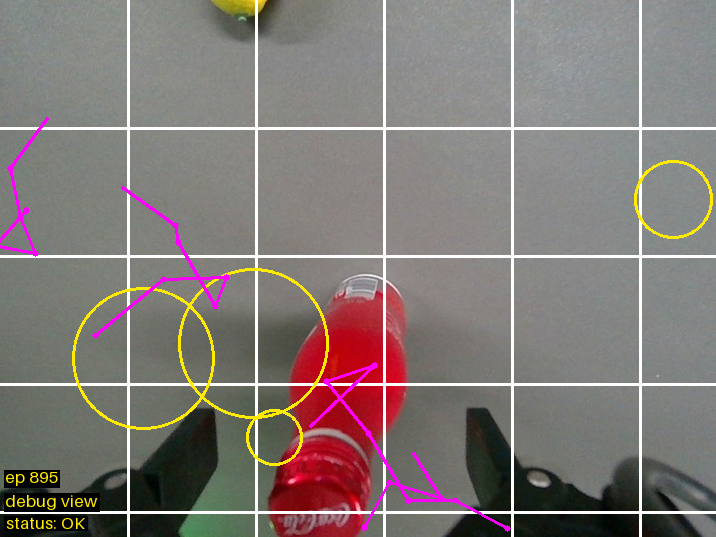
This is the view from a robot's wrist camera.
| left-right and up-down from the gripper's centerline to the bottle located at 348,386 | Right: 0.4 cm and up: 0.6 cm |
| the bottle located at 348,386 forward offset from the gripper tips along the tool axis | 1.3 cm |
